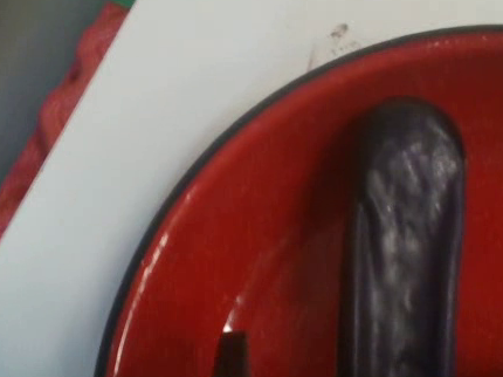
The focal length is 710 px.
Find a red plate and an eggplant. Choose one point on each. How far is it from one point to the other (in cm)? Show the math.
Red plate: at (235, 262), depth: about 23.6 cm
Eggplant: at (405, 251), depth: about 20.6 cm
Offset across the image: about 5.1 cm
Depth offset = 23.6 - 20.6 = 3.0 cm
Distance = sqrt(offset across the image^2 + depth offset^2) = sqrt(5.1^2 + 3.0^2) = 5.9 cm
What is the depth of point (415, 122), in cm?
21.2
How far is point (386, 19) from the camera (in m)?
0.259
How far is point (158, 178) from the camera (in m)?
0.250
